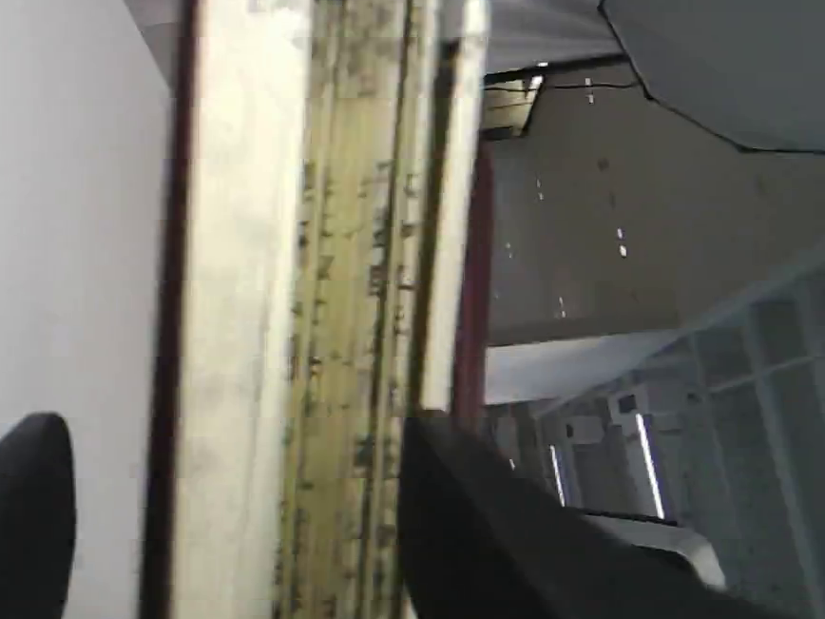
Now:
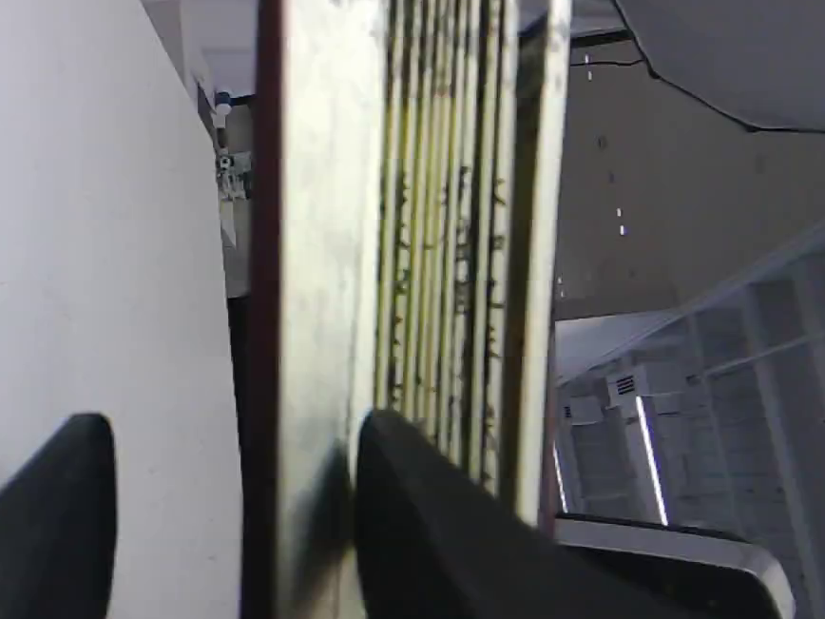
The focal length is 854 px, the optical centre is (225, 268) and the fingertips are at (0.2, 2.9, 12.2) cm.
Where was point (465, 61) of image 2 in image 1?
[387, 67]
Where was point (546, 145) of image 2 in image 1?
[454, 141]
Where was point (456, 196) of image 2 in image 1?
[374, 188]
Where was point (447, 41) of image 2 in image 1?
[372, 49]
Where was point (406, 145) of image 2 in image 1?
[333, 142]
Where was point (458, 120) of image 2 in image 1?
[379, 120]
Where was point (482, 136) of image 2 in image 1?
[400, 134]
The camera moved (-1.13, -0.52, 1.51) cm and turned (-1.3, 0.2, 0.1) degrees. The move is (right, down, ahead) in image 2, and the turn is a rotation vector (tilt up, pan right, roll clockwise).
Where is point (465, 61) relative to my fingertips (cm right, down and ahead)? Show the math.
Same point in image 1: (387, 67)
Lens distortion: small
Without the rotation = (387, 67) rotated by (1.3, -0.2, -0.1) degrees = (384, 46)
Parallax in x = 384 - 465 = -81 px
Pixels from centre = 384 - 225 = 159 px
Depth = (focal length × move right - pixels from centre × move ahead) / parallax = (854 × (-1.13) - 159 × 1.51) / (-81) = (-965.02 - 240.09) / (-81) = -1205.11 / (-81) = 14.9 cm
Right of the camera = (x - centre x) × depth / focal length = (465 - 225) × 14.9 / 854 = 4.2 cm
Down from the camera = (y - centre y) × depth / focal length = (61 - 268) × 14.9 / 854 = -3.6 cm
From the fingertips = (right, down, depth) - fingertips = (4.2, -3.6, 14.9) - (0.2, 2.9, 12.2) = (4.0, -6.5, 2.7) cm
Between the fingers? no
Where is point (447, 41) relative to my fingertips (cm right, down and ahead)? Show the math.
Same point in image 1: (372, 49)
Lens distortion: small
Without the rotation = (372, 49) rotated by (1.3, -0.2, -0.1) degrees = (369, 28)
Parallax in x = 369 - 447 = -78 px
Pixels from centre = 369 - 225 = 144 px
Depth = (focal length × move right - pixels from centre × move ahead) / parallax = (854 × (-1.13) - 144 × 1.51) / (-78) = (-965.02 - 217.44) / (-78) = -1182.46 / (-78) = 15.2 cm
Right of the camera = (x - centre x) × depth / focal length = (447 - 225) × 15.2 / 854 = 4.0 cm
Down from the camera = (y - centre y) × depth / focal length = (41 - 268) × 15.2 / 854 = -4.0 cm
From the fingertips = (right, down, depth) - fingertips = (4.0, -4.0, 15.2) - (0.2, 2.9, 12.2) = (3.8, -6.9, 3.0) cm
Between the fingers? no
